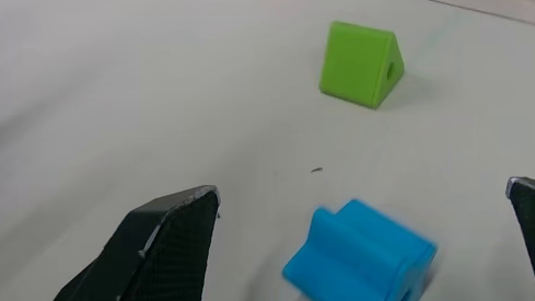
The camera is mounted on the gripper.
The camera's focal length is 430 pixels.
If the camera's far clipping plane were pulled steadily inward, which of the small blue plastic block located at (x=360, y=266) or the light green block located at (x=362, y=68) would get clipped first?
The light green block
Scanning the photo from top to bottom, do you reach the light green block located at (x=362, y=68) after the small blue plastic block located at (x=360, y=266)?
No
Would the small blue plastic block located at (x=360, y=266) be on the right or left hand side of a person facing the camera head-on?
Left
